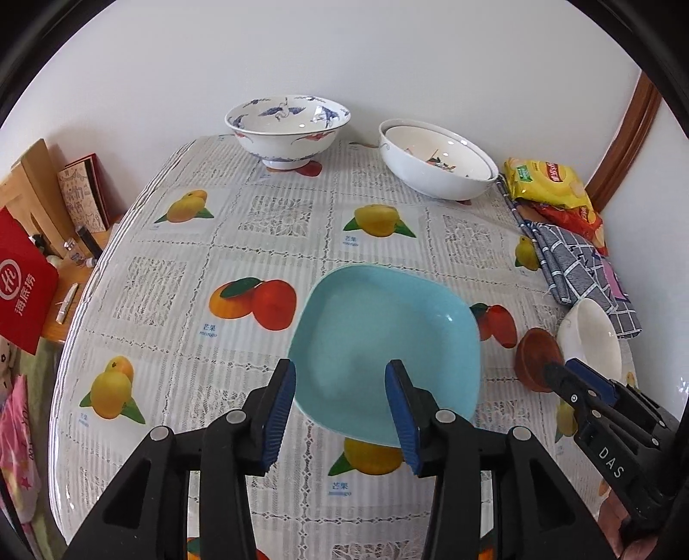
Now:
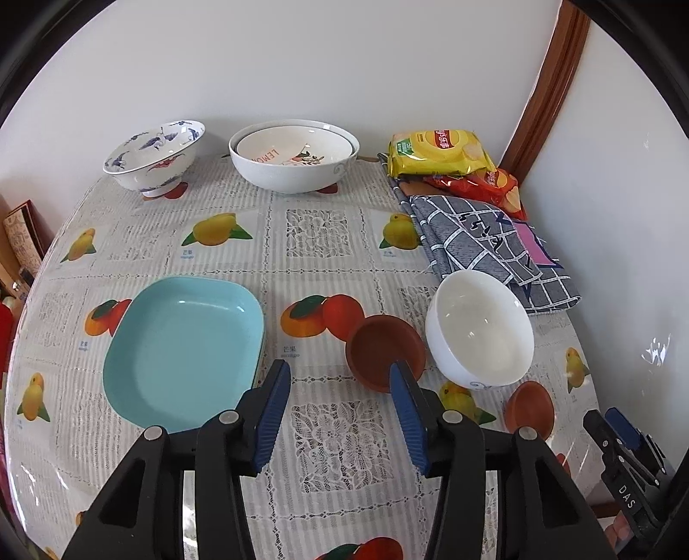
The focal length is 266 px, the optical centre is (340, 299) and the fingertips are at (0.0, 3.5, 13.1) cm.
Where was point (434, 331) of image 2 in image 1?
[573, 350]
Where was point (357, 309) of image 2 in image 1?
[511, 320]
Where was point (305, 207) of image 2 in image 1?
[456, 215]
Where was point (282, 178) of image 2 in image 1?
[440, 182]
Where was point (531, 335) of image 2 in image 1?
[621, 360]
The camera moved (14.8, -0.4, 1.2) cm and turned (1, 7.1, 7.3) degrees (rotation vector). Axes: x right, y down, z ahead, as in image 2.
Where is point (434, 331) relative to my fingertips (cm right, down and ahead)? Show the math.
Same point in image 1: (573, 350)
Lens distortion: too large to triangulate
Depth ≈ 21.1 cm
Right of the camera ≈ 7.9 cm
Down from the camera ≈ 2.6 cm
Offset = (right, down, depth) − fingertips = (7.9, 2.6, 21.1) − (0.0, 3.5, 13.1) = (7.9, -0.9, 8.0) cm
Would the fingertips close on that exact spot? no
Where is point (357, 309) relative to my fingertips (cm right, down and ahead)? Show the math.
Same point in image 1: (511, 320)
Lens distortion: too large to triangulate
Depth ≈ 27.0 cm
Right of the camera = (x − centre x) × depth ÷ focal length = (357 − 340) × 27.0 ÷ 266 = 1.7 cm
Down from the camera = (y − centre y) × depth ÷ focal length = (309 − 299) × 27.0 ÷ 266 = 1.0 cm
Offset = (right, down, depth) − fingertips = (1.7, 1.0, 27.0) − (0.0, 3.5, 13.1) = (1.7, -2.5, 13.9) cm
Would the fingertips close on that exact spot? no
